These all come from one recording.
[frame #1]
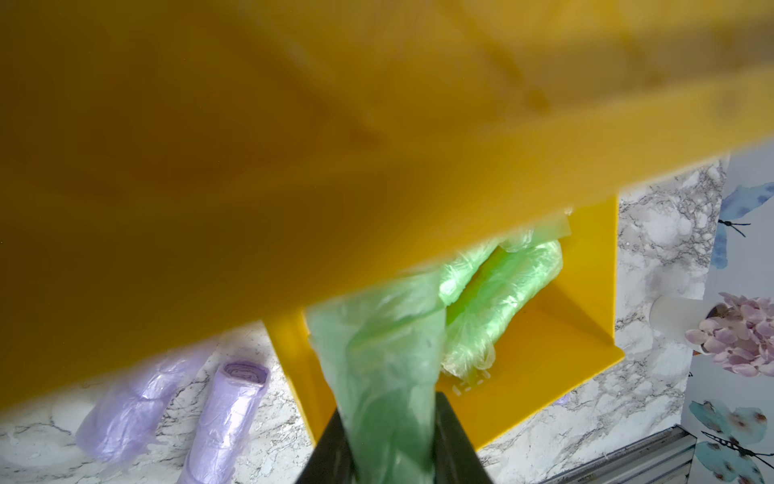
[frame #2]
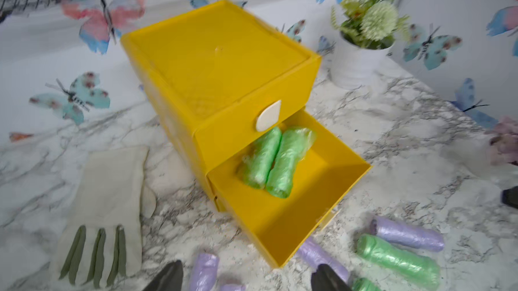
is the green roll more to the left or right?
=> right
